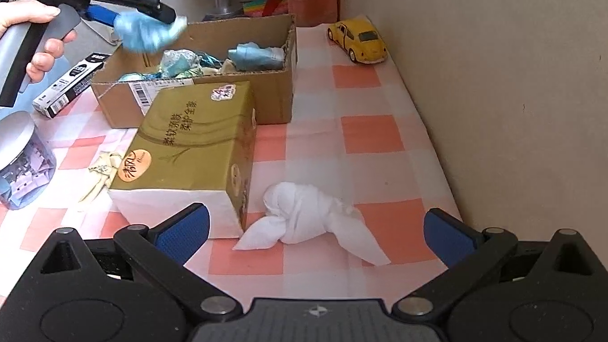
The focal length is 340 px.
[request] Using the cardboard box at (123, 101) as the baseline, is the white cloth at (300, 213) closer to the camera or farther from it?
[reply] Closer
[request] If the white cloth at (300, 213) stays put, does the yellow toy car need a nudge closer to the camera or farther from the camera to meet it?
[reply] Closer
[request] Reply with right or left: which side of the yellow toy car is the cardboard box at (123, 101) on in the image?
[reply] Left
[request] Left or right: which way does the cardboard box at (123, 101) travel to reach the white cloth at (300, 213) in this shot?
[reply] Right
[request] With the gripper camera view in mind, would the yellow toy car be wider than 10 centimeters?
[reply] No
